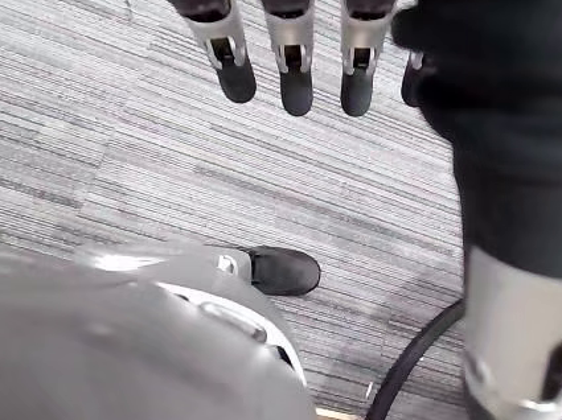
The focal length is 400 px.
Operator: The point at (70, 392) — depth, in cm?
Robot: 8.6 centimeters.
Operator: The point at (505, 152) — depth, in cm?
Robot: 5.2 centimeters.
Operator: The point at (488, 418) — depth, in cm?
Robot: 8.3 centimeters.
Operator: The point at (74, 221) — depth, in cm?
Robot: 59.6 centimeters.
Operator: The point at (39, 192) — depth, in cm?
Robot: 59.9 centimeters.
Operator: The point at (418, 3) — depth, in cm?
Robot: 5.9 centimeters.
